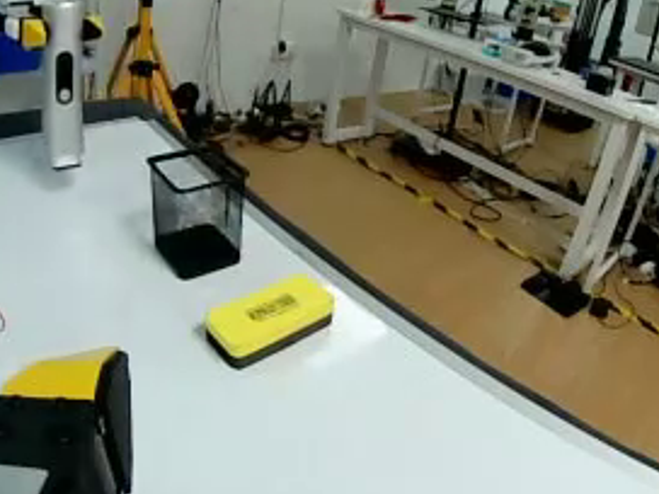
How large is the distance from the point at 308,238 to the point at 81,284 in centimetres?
25.5

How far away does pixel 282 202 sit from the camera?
2.207 meters

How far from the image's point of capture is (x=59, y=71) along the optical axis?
0.470 metres

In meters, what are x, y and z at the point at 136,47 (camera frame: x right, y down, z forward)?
(-0.765, -0.717, 1.754)

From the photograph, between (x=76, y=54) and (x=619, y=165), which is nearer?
(x=76, y=54)

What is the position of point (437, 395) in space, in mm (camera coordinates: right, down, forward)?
(81, 121, 392)

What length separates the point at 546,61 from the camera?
5.912 ft

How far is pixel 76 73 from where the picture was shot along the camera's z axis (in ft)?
1.590

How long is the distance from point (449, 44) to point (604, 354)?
1406mm

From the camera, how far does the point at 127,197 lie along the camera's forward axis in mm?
585

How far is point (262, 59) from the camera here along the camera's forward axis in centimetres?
286.6

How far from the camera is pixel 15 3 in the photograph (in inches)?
18.73

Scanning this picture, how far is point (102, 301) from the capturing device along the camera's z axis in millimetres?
434

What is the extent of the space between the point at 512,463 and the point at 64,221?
496mm

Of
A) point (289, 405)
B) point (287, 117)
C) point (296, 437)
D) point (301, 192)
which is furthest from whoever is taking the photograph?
point (287, 117)

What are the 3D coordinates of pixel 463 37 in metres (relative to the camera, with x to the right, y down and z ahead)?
(0.638, -1.003, 2.245)

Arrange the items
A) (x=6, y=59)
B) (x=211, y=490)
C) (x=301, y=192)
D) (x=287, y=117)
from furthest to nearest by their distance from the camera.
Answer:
(x=287, y=117) > (x=301, y=192) > (x=6, y=59) > (x=211, y=490)

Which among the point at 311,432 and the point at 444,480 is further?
the point at 311,432

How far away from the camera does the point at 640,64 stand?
2511 millimetres

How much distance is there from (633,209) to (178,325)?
2238 mm

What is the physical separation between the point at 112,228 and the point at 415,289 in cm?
139.7

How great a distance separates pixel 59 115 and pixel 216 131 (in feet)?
7.598

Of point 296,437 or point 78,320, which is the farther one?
point 78,320
